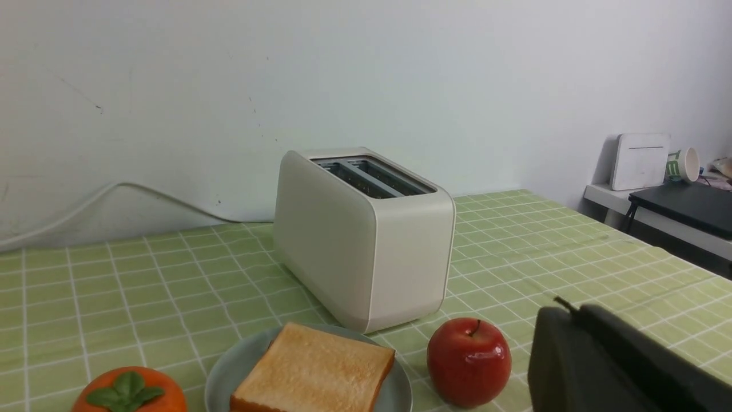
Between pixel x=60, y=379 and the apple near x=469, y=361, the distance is 36.8 centimetres.
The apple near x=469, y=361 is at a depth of 47.4 centimetres.
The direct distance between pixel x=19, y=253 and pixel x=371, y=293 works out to 46.3 centimetres.
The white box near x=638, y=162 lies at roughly 137.6 centimetres from the camera.
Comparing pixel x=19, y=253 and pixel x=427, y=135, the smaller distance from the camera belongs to pixel x=19, y=253.
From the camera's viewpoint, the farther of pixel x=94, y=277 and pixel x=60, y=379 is pixel x=94, y=277.
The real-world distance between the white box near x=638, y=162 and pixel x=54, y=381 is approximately 138.0 centimetres.
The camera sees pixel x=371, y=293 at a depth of 53.7 centimetres.
